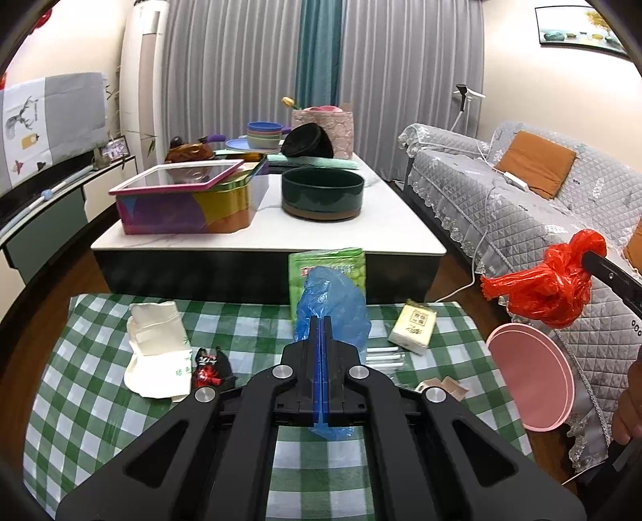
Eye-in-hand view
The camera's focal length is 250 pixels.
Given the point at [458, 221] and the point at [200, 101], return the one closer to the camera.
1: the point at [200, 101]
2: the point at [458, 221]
2: the point at [458, 221]
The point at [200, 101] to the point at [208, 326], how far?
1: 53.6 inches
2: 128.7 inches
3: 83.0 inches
3: 83.0 inches
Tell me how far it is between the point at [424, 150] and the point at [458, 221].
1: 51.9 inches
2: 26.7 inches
2: 26.7 inches
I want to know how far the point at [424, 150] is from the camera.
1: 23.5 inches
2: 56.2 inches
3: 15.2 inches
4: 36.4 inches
2: 56.2 inches
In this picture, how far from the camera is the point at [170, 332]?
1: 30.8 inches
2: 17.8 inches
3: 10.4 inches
3: 10.4 inches
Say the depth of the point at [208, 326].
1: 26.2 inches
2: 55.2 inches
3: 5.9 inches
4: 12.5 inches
4: 12.5 inches
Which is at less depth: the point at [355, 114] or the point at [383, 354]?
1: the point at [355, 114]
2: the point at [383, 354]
2: the point at [383, 354]
